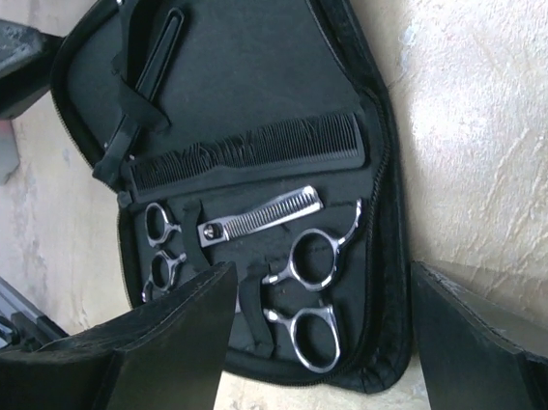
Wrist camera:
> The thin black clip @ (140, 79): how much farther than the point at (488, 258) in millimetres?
101 millimetres
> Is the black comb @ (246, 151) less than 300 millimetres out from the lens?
Yes
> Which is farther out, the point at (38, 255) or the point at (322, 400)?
The point at (38, 255)
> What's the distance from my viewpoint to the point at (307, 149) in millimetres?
168 millimetres
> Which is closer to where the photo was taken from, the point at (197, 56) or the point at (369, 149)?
The point at (369, 149)
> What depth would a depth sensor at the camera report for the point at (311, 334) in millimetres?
171 millimetres
